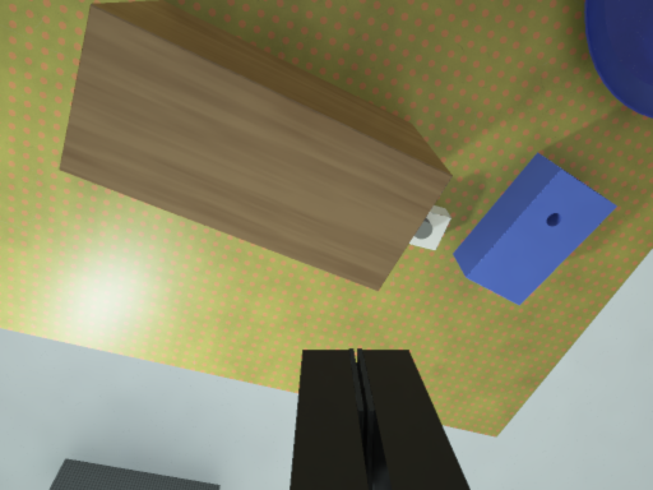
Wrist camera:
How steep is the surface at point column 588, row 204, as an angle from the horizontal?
0°
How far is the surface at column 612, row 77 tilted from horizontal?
35°
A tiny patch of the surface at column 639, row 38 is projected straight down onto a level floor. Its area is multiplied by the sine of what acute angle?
90°
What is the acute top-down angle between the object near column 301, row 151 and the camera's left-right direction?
25°
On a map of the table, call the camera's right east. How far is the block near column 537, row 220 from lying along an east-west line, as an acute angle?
59°
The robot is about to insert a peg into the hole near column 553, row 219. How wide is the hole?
1.3 cm
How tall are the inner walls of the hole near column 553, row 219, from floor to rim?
1.4 cm
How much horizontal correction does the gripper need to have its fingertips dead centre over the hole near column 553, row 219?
20.8 cm
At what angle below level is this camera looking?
60°
